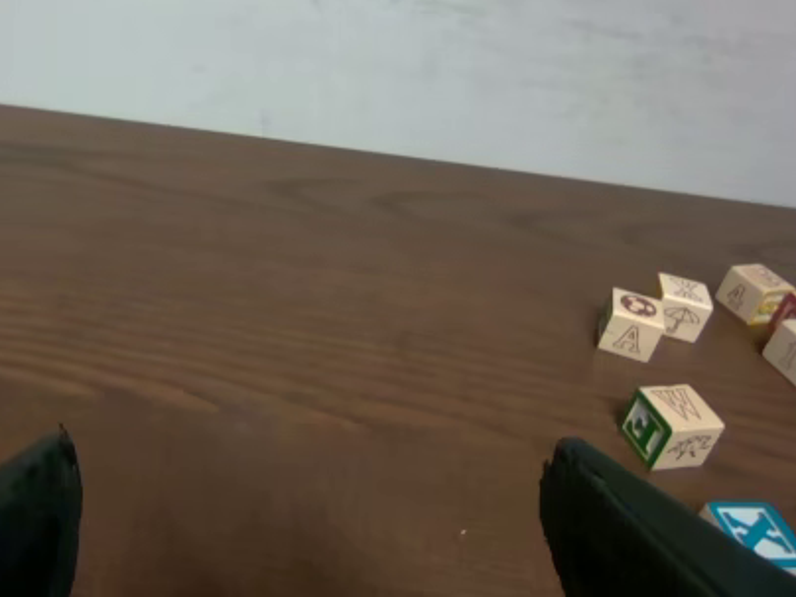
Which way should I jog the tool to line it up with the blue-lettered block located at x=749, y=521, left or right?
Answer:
right
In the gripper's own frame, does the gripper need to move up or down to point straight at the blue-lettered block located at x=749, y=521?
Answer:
down
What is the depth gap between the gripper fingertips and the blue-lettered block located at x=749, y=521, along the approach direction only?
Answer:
about 11 cm
